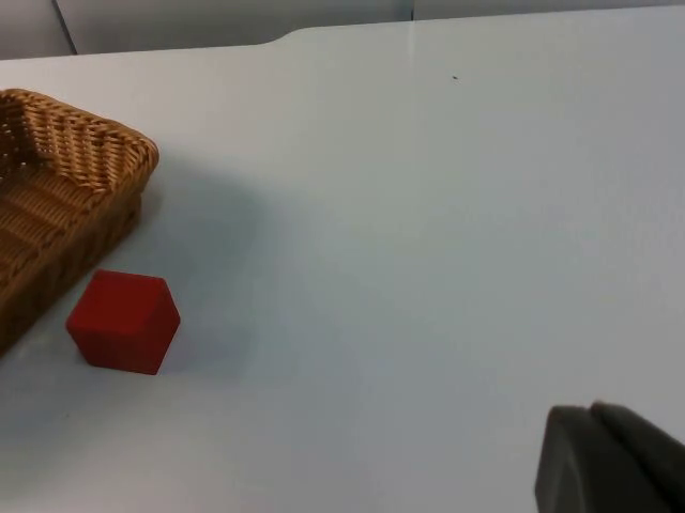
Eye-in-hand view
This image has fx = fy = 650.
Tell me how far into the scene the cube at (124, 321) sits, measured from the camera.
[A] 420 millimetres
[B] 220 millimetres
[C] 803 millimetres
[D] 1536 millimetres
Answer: A
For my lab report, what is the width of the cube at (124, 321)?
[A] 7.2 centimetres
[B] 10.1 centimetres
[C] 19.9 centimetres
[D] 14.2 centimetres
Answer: A
